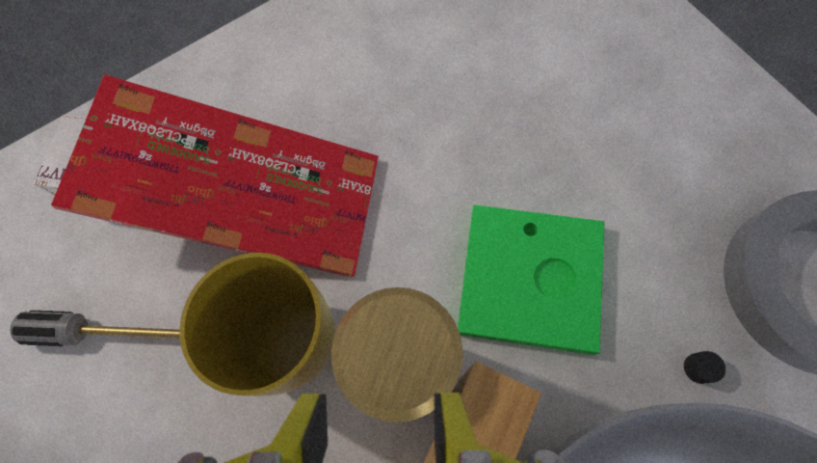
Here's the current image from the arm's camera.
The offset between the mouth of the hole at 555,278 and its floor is 0.004m.
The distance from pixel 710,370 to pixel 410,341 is 0.212m.
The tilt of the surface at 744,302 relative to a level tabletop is 90 deg.
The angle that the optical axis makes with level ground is 71 deg.
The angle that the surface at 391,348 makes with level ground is 0 deg.
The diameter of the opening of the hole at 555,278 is 0.027m.
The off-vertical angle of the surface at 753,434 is 15 deg.
